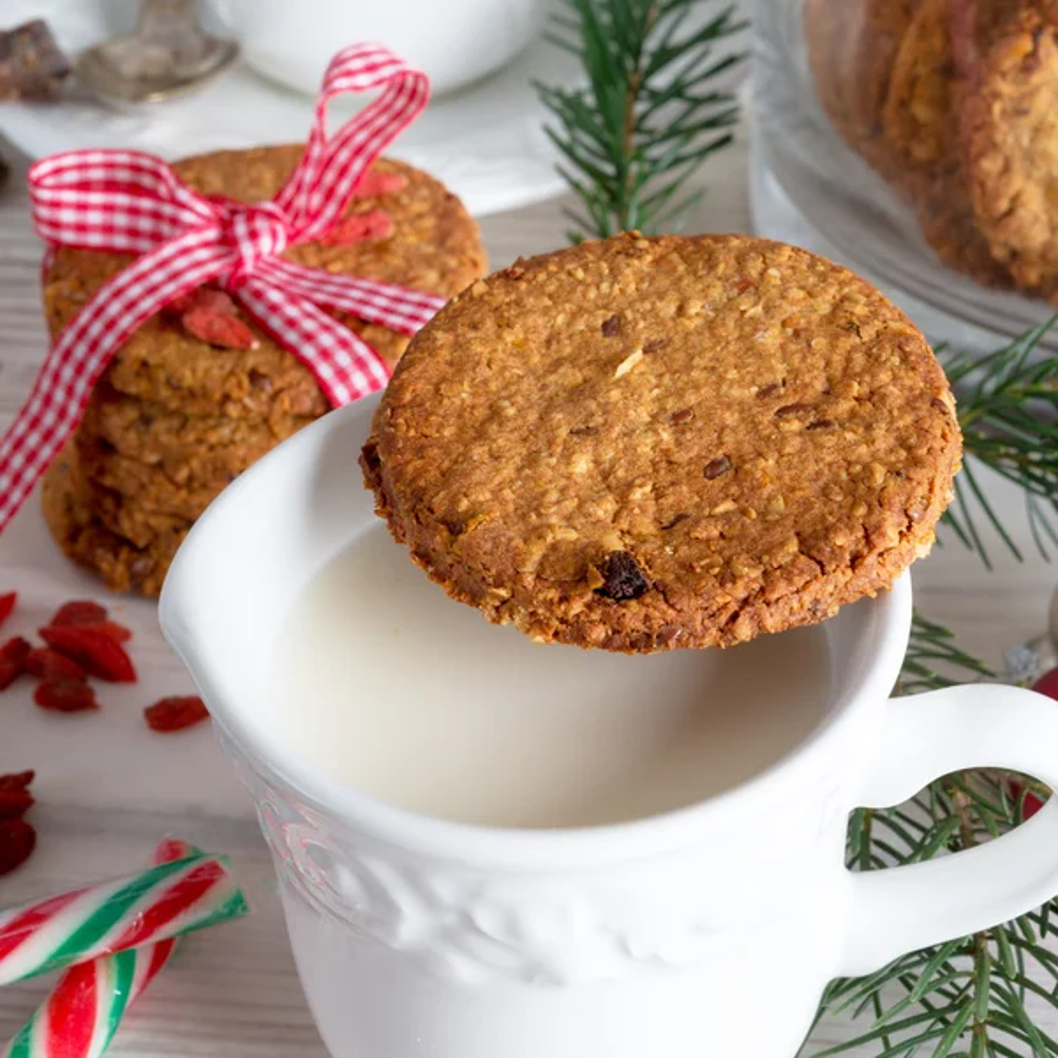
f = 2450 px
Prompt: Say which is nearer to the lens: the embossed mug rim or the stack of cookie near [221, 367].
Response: The embossed mug rim

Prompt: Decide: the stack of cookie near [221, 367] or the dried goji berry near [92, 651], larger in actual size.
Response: The stack of cookie

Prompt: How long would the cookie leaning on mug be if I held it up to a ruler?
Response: Approx. 7.4cm

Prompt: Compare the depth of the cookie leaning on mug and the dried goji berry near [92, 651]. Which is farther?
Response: The dried goji berry

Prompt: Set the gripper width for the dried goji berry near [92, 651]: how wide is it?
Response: Approx. 0.7cm

